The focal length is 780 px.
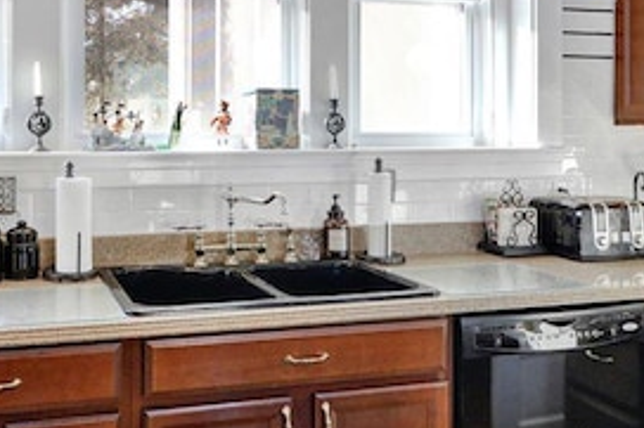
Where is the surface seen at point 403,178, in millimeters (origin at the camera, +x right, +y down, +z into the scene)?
(286, -138, 2961)

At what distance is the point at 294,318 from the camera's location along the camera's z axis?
2.10 m

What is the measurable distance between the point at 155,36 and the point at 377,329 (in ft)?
4.17

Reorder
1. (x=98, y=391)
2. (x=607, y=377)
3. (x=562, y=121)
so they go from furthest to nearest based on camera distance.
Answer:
(x=562, y=121) → (x=607, y=377) → (x=98, y=391)

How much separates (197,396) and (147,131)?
1037 millimetres

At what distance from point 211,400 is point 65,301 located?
473mm

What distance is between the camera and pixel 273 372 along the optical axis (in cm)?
210

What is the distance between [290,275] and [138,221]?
54 centimetres

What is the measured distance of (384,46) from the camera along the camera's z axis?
305cm

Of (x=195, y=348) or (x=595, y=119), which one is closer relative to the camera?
(x=195, y=348)

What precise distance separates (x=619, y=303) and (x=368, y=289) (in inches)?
28.7

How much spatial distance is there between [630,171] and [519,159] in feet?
1.76

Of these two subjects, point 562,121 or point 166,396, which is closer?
point 166,396

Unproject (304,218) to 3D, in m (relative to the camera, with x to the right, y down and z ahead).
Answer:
(-0.07, 0.01, 2.83)

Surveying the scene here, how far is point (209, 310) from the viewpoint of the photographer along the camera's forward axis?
6.64 feet

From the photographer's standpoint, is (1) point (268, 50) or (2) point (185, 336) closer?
(2) point (185, 336)

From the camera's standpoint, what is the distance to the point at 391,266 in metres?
2.74

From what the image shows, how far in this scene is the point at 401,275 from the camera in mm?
2592

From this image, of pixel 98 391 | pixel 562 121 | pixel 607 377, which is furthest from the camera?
pixel 562 121

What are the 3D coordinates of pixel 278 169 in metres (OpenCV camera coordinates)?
(-0.16, -0.16, 2.76)

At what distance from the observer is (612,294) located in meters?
2.50

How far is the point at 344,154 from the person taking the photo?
2.83m

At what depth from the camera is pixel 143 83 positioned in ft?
8.73
